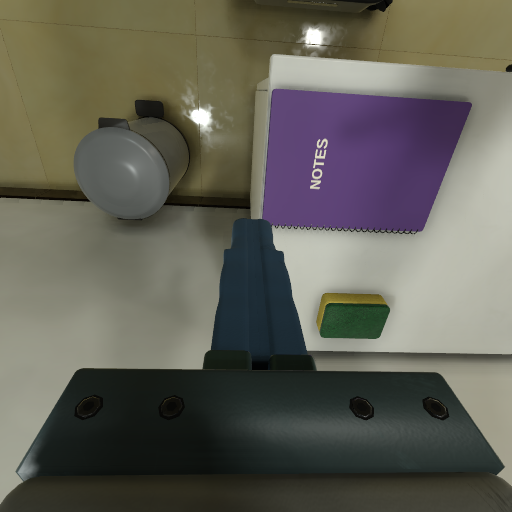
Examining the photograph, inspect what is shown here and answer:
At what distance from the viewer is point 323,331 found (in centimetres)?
42.8

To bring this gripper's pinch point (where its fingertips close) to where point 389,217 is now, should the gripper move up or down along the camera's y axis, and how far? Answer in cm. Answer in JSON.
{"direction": "up", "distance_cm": 3.4}

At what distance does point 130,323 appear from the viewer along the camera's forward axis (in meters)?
0.544

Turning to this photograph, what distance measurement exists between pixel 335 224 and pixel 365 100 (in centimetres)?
13.9

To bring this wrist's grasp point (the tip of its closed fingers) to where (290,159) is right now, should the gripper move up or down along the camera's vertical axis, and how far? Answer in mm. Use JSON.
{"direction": "up", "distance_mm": 94}

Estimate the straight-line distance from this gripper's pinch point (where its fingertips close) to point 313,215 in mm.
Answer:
204

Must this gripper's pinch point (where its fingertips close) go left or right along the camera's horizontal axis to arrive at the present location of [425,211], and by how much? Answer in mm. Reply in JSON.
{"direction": "right", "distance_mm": 215}

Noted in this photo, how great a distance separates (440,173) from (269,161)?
201mm

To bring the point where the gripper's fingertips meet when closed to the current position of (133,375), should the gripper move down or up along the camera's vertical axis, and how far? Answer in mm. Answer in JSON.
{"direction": "down", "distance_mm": 39}

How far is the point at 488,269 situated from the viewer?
0.418 m

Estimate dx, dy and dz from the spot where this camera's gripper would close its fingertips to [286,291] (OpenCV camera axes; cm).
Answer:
(1.4, 2.7, -6.3)

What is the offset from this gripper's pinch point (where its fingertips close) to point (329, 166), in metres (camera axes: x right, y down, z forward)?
(0.087, -0.088, 0.156)

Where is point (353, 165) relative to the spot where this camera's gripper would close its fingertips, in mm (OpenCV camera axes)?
(114, -89, 156)

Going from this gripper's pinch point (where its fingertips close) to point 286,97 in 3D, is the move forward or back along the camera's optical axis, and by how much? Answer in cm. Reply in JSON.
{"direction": "forward", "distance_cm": 12.0}

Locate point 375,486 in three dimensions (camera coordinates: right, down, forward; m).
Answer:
(0.019, 0.036, 0.044)

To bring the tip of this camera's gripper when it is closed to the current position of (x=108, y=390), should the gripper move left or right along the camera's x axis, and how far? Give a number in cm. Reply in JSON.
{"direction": "left", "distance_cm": 2.6}

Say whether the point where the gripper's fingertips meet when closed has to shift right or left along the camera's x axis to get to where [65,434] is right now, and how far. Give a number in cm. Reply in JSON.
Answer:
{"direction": "left", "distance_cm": 3.0}

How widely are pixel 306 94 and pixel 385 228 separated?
7.48 inches

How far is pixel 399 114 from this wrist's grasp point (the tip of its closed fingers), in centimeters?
24.3

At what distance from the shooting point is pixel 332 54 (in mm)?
940
